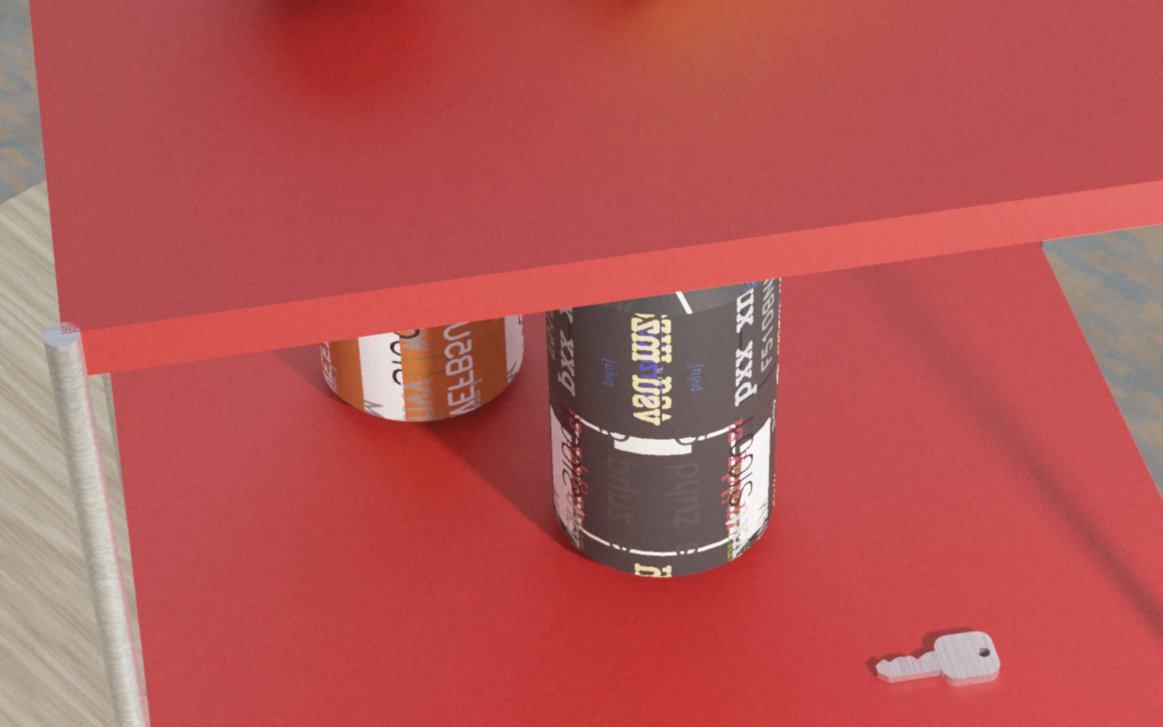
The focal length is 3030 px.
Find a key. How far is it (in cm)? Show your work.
Position in the image: (948, 662)
Edges: (876, 671), (996, 654)
Size in the image = √((996 − 876)² + (671 − 654)²) = 121 px
Actual size ≈ 3.8 cm
Depth = focal length × actual size ÷ size in the image = 3030 × 3.8 ÷ 121 = 95.2 cm
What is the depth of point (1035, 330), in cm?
107.6
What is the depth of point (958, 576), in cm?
98.7
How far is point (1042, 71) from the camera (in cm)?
76.9
